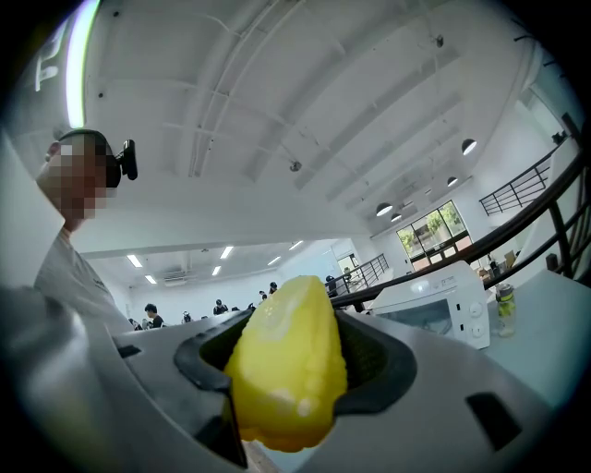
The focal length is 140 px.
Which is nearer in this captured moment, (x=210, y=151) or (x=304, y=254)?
(x=210, y=151)

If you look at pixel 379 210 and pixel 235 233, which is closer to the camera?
pixel 235 233

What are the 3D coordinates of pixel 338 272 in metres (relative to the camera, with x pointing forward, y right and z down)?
(5.012, 1.613, 1.222)

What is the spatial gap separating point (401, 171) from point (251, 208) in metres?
4.713

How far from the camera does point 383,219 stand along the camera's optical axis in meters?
5.836

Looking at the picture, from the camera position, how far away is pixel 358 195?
4.558 metres

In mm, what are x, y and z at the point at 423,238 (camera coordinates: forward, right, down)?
(4893, 5653, -63)

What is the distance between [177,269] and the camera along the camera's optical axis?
4.184 m

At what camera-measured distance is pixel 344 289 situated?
3.496 m

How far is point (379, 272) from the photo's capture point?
16.681 feet

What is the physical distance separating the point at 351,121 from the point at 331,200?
8.015 feet

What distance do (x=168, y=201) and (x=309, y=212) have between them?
3.038 m

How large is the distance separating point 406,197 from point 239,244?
6.287 metres

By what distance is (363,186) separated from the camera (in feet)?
13.610

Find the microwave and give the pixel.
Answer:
(434, 301)

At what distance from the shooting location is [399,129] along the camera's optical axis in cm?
248.6

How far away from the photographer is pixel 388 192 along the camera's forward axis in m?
4.599

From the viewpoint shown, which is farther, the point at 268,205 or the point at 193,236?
the point at 268,205

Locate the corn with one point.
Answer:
(286, 370)
